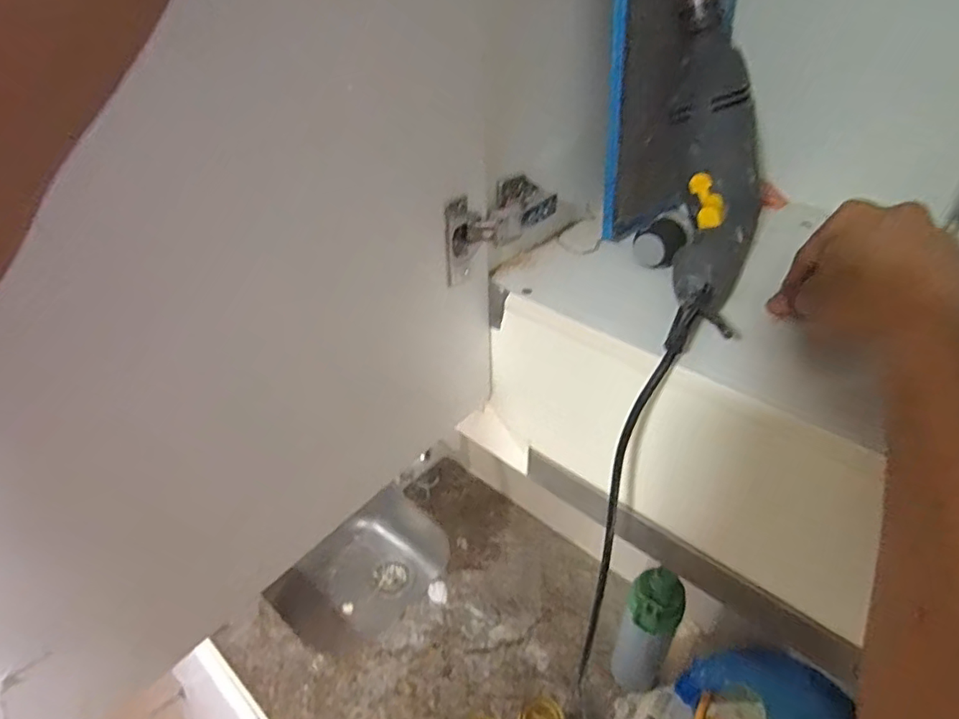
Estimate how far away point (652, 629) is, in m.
0.819
